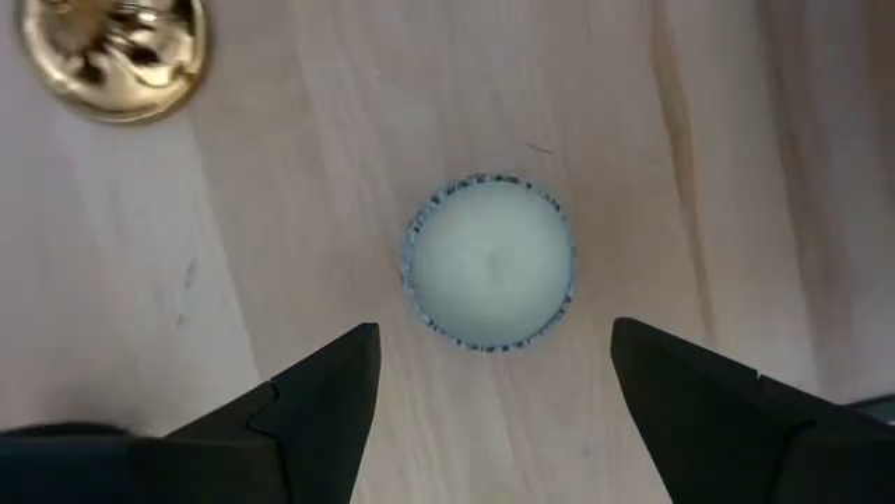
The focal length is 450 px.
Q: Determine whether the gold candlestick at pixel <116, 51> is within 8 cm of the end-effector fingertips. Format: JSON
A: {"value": false}
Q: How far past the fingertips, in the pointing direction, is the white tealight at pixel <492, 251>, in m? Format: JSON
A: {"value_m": 0.053}
